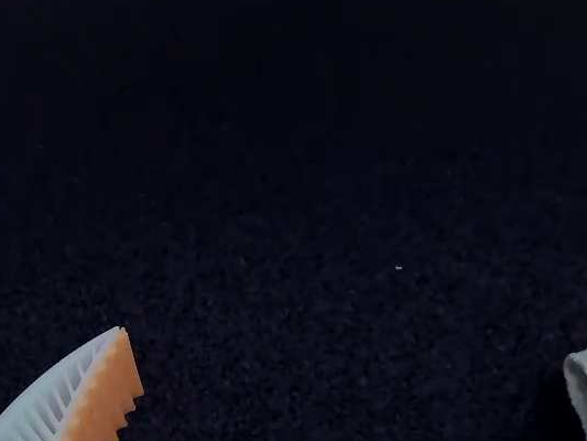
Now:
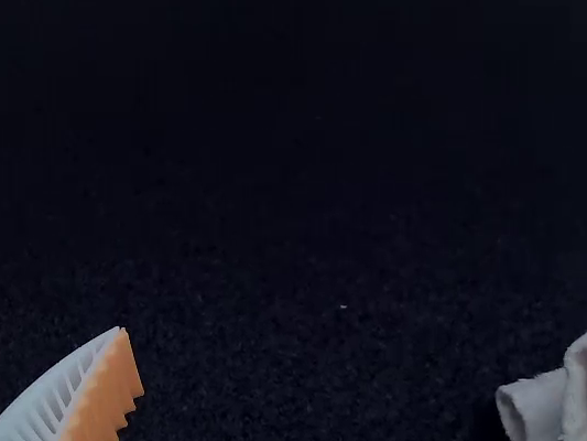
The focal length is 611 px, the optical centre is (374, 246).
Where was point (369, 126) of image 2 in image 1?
[419, 78]
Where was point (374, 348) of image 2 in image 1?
[433, 314]
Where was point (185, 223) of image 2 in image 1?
[225, 180]
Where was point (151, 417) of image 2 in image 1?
[189, 394]
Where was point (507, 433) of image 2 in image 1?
[573, 404]
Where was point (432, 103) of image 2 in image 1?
[483, 55]
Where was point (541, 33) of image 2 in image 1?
out of view
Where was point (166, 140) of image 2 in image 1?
[203, 94]
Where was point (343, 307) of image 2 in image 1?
[398, 268]
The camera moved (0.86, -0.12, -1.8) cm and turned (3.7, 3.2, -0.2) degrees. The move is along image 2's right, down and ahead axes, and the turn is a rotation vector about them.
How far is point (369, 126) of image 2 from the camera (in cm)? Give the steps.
In image 1: (419, 78)
Lens distortion: too large to triangulate
Estimated depth ≈ 31.9 cm
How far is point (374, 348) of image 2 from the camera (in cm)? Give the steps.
In image 1: (433, 314)
Lens distortion: small
Without the rotation = (433, 314) rotated by (-3.7, -3.2, 0.2) degrees = (399, 354)
Disparity in x = 399 − 374 = 25 px
Pixels from centre = 399 − 374 = 25 px
Depth = (focal length × move right − pixels from centre × move ahead) ÷ disparity = (611 × 0.86 − 25 × (-1.8)) ÷ 25 = (525.46 − (-45)) ÷ 25 = 570.46 ÷ 25 = 22.8 cm
